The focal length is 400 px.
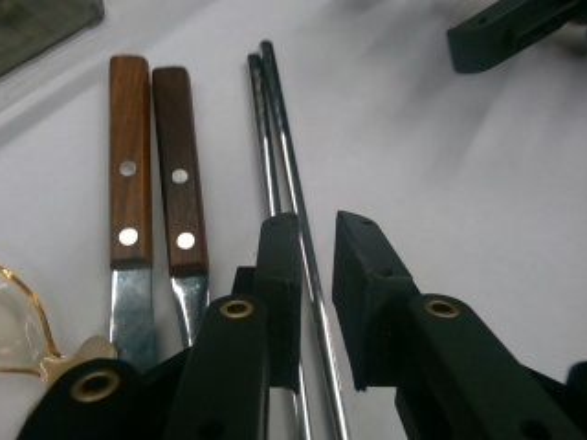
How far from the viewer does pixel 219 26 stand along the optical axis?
20.8cm

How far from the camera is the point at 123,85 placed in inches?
6.37

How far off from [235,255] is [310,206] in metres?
0.037

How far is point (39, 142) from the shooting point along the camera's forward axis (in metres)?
0.156

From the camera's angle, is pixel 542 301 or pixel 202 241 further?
pixel 542 301

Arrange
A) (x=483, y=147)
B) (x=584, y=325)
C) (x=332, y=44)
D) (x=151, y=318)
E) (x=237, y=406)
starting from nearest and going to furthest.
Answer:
1. (x=237, y=406)
2. (x=151, y=318)
3. (x=584, y=325)
4. (x=483, y=147)
5. (x=332, y=44)

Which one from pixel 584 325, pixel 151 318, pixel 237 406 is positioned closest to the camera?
pixel 237 406

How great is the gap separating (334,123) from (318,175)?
3.2 centimetres

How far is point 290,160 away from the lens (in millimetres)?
167

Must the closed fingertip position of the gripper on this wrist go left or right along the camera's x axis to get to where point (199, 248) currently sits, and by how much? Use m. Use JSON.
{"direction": "left", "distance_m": 0.038}

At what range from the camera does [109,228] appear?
0.143 meters

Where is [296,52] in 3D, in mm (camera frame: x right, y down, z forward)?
(1, -87, 207)

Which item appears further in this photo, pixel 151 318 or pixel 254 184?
pixel 254 184

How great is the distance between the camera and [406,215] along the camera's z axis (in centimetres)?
16.6

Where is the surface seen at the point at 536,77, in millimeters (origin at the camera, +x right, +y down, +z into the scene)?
(136, -80, 227)

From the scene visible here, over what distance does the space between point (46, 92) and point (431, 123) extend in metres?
0.177

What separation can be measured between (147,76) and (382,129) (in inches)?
4.27

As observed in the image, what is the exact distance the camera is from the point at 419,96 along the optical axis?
0.205 meters

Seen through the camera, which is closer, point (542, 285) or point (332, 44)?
point (542, 285)

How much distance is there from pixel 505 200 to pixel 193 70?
155mm

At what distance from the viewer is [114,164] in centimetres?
14.4

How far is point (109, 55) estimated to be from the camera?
0.185 m

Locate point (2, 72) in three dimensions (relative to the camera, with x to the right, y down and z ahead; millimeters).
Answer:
(-124, -63, 165)

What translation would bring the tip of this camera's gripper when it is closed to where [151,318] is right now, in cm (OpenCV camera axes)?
(-5.1, 2.3, 1.0)

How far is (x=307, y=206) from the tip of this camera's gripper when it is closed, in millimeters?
49

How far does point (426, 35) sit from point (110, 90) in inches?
6.90

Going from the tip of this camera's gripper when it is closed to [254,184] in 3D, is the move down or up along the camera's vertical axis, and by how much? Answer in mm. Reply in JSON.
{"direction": "up", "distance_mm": 22}
